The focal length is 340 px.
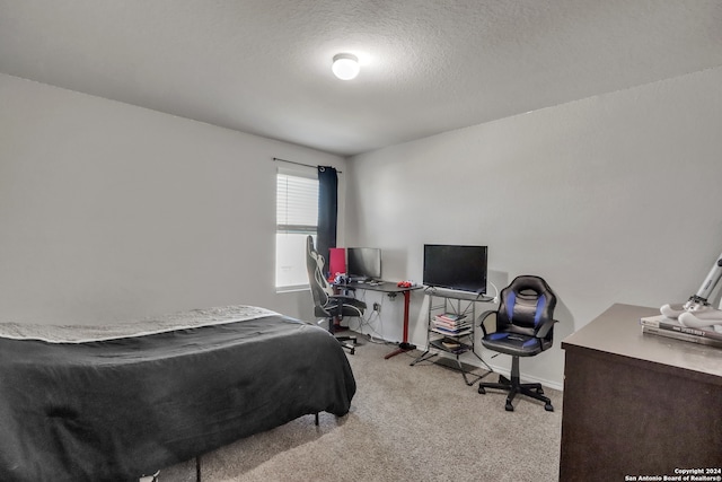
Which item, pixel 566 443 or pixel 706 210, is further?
pixel 706 210

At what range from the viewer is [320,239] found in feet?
15.5

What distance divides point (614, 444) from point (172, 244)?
3669 mm

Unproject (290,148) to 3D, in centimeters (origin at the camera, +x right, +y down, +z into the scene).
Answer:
(-91, -119, 441)

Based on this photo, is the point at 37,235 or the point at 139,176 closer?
the point at 37,235

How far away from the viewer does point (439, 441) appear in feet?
7.34

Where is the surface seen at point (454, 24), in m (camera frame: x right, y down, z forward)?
(0.52, -1.22, 1.93)

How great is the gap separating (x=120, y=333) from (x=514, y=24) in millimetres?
3081

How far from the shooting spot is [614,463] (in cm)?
126

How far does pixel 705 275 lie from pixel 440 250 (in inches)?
79.8

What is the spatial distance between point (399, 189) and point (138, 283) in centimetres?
304

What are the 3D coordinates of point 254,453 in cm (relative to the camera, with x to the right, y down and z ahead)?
(-65, 130, 210)

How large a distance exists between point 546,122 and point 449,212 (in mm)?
1272

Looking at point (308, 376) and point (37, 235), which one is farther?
point (37, 235)

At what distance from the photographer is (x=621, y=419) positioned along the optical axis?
1.26 m

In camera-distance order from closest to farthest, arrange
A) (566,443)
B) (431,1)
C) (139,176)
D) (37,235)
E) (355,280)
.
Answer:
(566,443) < (431,1) < (37,235) < (139,176) < (355,280)

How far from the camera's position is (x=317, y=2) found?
5.80ft

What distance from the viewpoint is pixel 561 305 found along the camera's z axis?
10.0 ft

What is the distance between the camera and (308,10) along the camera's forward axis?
72.1 inches

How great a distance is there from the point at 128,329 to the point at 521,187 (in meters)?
3.50

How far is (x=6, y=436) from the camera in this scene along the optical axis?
1.29 m

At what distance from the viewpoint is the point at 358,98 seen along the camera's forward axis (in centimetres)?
298

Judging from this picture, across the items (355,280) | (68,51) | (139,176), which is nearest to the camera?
(68,51)
